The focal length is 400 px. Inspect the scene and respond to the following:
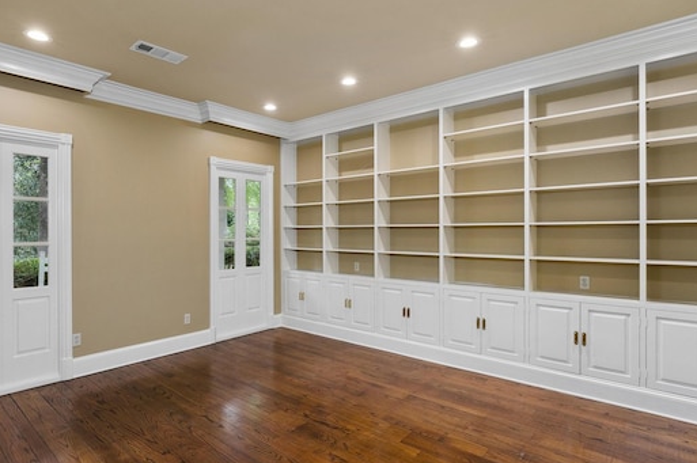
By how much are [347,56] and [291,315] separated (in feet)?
12.2

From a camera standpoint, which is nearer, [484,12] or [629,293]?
[484,12]

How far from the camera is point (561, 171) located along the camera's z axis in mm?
4062

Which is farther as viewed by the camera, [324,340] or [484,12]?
[324,340]

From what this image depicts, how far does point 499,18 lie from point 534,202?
1789 mm

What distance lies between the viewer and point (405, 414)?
320cm

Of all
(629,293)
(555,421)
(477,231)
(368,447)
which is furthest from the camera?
(477,231)

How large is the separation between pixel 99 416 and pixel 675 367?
176 inches

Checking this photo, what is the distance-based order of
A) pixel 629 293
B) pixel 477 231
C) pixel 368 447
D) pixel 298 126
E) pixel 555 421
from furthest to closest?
pixel 298 126
pixel 477 231
pixel 629 293
pixel 555 421
pixel 368 447

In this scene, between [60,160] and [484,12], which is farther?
[60,160]

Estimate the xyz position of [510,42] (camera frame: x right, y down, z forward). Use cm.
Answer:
(132, -156, 348)

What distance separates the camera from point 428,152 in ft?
16.2

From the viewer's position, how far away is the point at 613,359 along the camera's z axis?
3.56m

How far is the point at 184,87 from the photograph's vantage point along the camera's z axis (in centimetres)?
421

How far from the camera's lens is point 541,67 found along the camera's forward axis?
3863 mm

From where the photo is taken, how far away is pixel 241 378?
386 cm

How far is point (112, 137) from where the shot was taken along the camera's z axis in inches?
161

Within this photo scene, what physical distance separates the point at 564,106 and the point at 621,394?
8.47 ft

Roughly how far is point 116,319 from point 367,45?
3690 mm

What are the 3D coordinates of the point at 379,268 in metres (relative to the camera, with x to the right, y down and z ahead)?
(0.37, 0.46, 5.08)

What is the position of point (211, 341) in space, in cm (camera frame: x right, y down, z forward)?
(-175, 139, 498)

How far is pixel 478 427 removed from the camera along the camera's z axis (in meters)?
3.04

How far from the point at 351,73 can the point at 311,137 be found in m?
1.87
